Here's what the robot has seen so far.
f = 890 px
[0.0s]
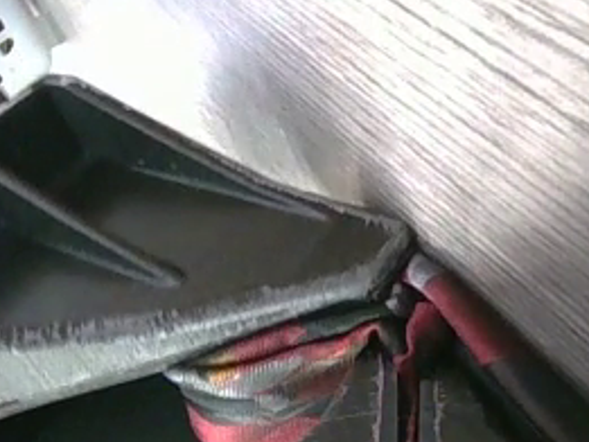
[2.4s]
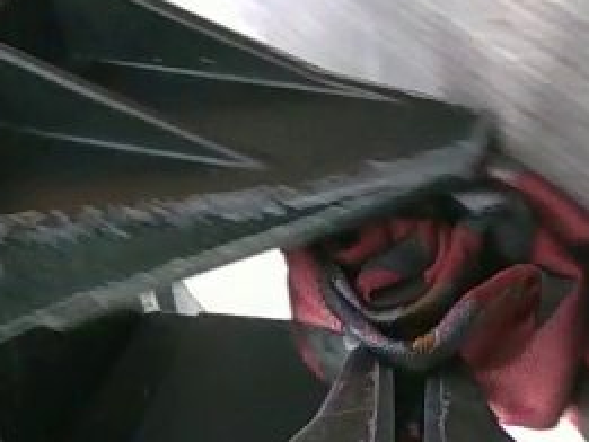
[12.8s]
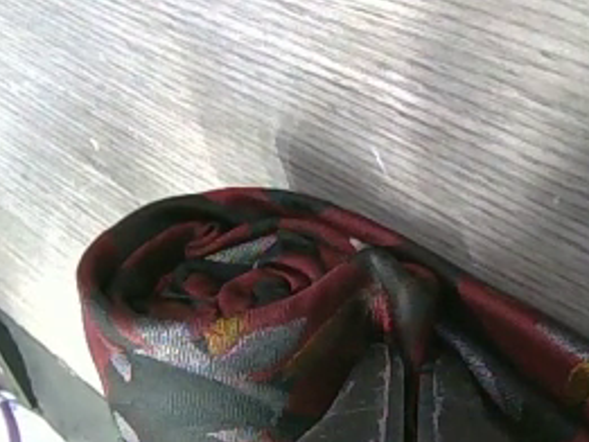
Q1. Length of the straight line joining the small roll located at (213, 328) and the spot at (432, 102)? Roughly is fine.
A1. Around 2 in

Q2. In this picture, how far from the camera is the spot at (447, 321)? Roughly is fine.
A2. Around 6 in

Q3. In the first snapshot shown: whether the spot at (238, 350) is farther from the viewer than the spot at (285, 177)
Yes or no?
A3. No

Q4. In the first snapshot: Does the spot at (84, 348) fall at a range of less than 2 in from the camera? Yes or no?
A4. No

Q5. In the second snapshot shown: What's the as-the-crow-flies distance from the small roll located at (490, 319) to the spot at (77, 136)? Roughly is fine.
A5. Around 3 in

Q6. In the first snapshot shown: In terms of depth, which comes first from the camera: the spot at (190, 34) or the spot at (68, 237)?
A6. The spot at (68, 237)

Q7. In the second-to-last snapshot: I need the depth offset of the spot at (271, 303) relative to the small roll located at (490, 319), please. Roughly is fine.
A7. Around 7 in

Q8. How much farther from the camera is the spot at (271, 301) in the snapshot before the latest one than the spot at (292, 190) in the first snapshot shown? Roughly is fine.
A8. 6 in

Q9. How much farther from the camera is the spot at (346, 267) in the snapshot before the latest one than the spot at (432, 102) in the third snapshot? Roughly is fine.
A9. 1 in

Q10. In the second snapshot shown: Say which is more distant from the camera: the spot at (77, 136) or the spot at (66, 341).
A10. The spot at (66, 341)

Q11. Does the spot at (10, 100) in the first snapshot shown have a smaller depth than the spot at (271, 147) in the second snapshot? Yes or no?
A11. No

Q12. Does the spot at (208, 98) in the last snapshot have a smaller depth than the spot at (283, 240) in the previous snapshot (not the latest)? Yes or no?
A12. No

